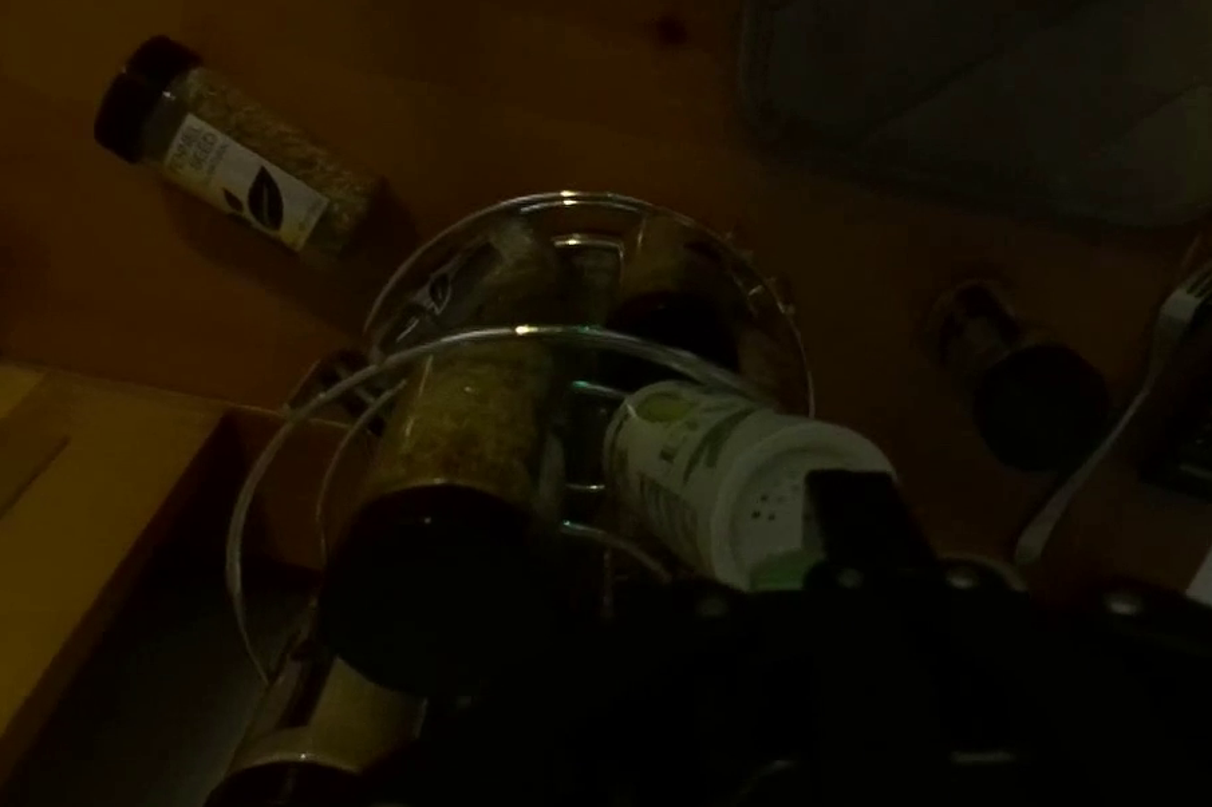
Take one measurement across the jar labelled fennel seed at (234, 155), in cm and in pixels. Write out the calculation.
Physical size ≈ 3.9 cm
Edges: (206, 201), (264, 108)
Apparent size = √((264 − 206)² + (201 − 108)²) = 110 px
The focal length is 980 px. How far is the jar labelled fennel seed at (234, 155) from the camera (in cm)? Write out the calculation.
Distance from the camera = focal length × physical size ÷ apparent size = 980 × 3.9 ÷ 110 = 34.7 cm
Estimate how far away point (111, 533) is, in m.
0.35
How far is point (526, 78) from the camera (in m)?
0.37
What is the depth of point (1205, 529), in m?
0.48
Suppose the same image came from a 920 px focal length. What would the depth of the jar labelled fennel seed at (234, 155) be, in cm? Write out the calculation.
Distance from the camera = focal length × physical size ÷ apparent size = 920 × 3.9 ÷ 110 = 32.6 cm
